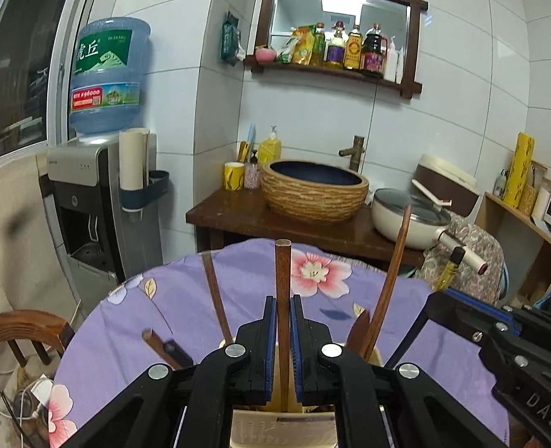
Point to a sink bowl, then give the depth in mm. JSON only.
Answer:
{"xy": [314, 190], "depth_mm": 716}

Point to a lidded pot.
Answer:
(415, 216)

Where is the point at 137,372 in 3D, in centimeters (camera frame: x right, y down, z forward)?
(-20.4, 21.2, 27.6)

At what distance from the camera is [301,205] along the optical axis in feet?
2.461

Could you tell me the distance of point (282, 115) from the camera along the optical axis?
3.439ft

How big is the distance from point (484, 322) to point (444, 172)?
919 mm

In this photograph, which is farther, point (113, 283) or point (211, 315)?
point (113, 283)

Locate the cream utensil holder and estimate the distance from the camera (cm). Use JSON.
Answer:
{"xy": [280, 432], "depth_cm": 16.3}

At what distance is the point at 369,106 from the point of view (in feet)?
3.131

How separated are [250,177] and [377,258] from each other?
608 mm

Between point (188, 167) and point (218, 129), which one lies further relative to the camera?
point (218, 129)

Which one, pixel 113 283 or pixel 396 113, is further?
pixel 396 113

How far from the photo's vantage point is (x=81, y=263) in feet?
2.344

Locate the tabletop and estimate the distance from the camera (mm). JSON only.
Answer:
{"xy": [130, 330], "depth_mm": 340}

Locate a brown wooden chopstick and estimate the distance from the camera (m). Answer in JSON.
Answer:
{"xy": [282, 273], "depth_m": 0.120}

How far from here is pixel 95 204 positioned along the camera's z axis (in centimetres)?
59.7

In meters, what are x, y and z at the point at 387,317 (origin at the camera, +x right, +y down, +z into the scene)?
(0.219, 0.180, 0.429)

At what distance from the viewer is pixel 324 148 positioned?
107.0cm

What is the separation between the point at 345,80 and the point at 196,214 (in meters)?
0.827

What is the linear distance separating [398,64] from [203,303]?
109.5cm

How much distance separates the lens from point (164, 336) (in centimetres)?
34.9

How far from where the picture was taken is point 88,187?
571 mm
